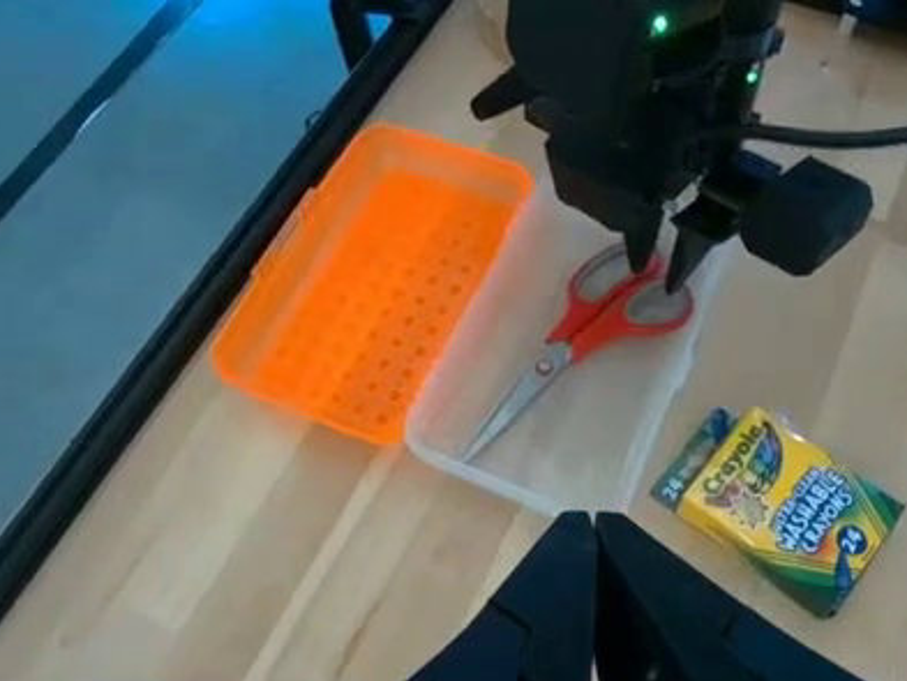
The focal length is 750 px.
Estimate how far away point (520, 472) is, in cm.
44.5
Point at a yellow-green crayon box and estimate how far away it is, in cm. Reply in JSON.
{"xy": [755, 485], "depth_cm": 40.7}
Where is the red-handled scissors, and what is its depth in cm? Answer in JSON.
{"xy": [621, 308], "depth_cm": 48.0}
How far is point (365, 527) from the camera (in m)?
0.44
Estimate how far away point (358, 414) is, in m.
0.47
